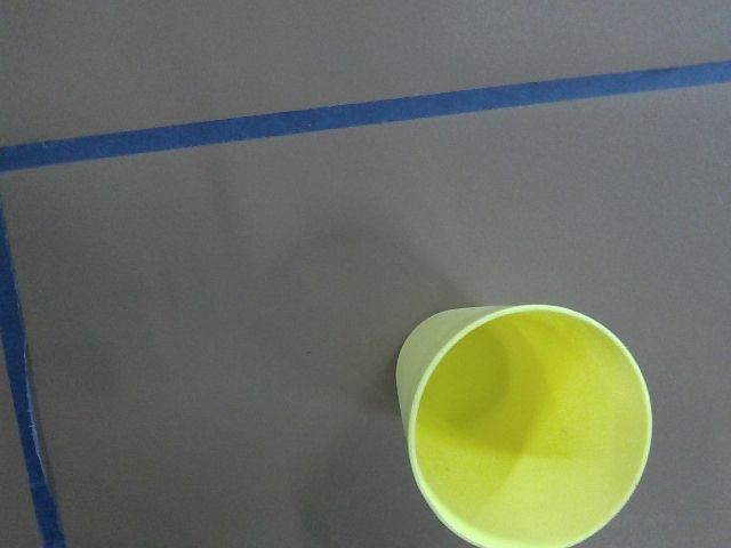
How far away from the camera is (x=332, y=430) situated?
0.233m

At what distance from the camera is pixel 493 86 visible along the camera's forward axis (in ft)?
0.762

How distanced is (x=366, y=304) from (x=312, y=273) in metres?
0.027

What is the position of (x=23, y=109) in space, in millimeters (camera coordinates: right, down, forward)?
(-137, -67, 211)

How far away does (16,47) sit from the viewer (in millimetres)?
209

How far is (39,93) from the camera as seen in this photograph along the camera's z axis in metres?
0.211

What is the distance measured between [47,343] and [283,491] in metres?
0.116

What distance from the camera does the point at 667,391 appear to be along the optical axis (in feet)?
0.820

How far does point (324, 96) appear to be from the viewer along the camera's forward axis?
0.735 feet

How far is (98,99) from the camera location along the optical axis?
0.701 feet

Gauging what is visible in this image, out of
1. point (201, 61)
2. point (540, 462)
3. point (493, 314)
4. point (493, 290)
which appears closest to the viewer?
point (493, 314)

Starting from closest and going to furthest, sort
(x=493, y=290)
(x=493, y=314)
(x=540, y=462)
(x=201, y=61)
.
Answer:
1. (x=493, y=314)
2. (x=540, y=462)
3. (x=201, y=61)
4. (x=493, y=290)

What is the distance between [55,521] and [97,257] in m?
0.112

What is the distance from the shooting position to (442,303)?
23.5cm

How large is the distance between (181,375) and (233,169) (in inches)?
3.51

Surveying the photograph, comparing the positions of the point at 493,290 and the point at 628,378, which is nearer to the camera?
the point at 628,378

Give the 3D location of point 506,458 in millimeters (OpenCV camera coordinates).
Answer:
(55, 71, 208)

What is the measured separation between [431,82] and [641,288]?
0.441 feet

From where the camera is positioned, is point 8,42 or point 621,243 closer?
point 8,42

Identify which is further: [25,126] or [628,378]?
[25,126]

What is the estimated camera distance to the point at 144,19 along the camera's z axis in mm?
214

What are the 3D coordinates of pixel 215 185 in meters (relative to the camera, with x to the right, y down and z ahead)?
(-0.063, -0.038, 0.221)

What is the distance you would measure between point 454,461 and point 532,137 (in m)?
0.143
